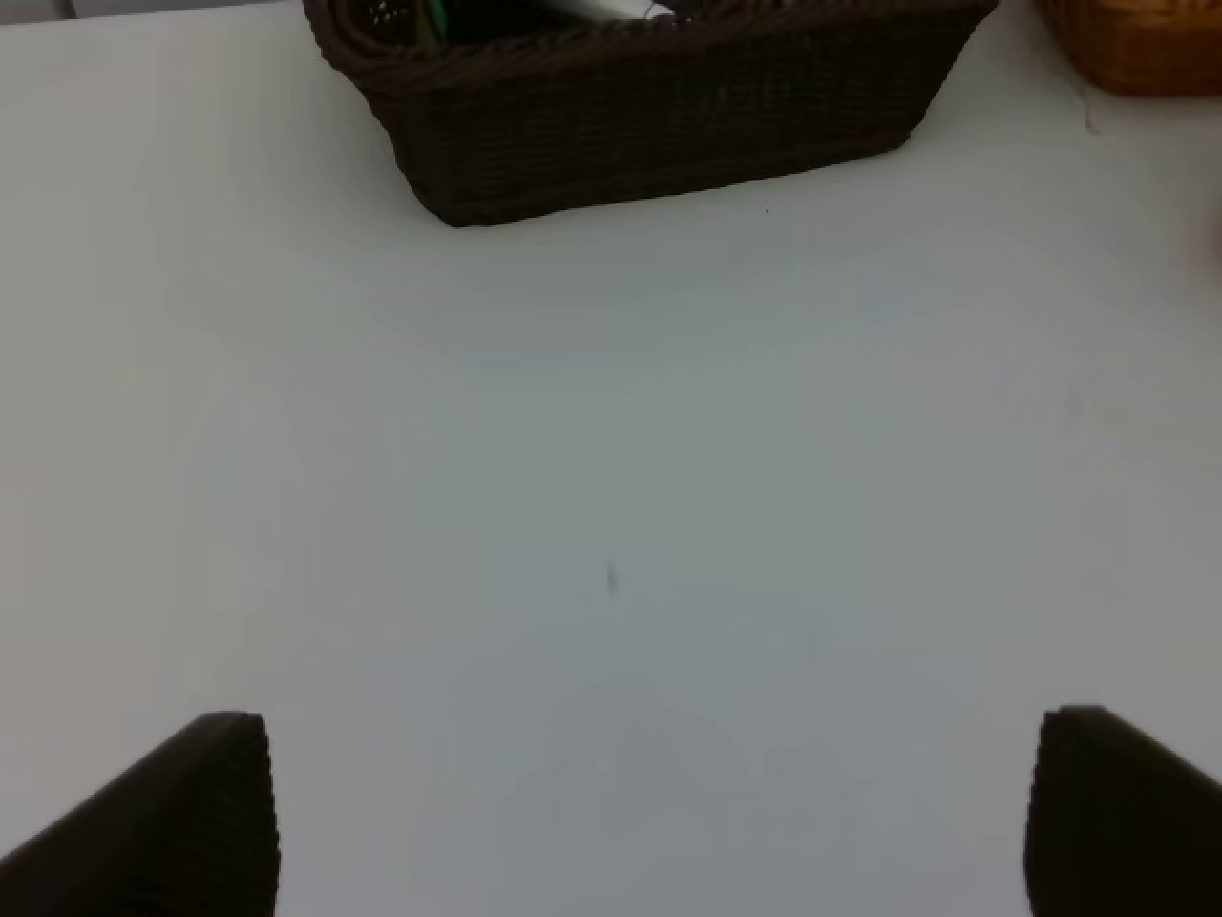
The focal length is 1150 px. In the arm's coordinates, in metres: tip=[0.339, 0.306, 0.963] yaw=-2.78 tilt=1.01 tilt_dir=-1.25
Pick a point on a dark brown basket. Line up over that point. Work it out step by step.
Dark brown basket: at (718, 94)
Spot straight below the gripper: below the image
Gap right in the image: about 0.051 m
Gap up in the image: about 0.361 m
Image right, in the arm's axes = (cos(yaw), sin(yaw)) = (cos(-2.78), sin(-2.78)) = (-0.935, -0.354)
Image up, in the arm's axes = (-sin(yaw), cos(yaw)) = (0.354, -0.935)
Move = gap right * image right + gap up * image up = 0.051 * (-0.935, -0.354) + 0.361 * (0.354, -0.935) = (0.080, -0.356) m
Target = tip + move = (0.339, 0.306) + (0.080, -0.356) = (0.419, -0.050) m
Length of the move = sqrt(0.080^2 + (-0.356)^2) = 0.365 m
Already lined up (within 0.02 m)? 0.365 >= 0.02, so no
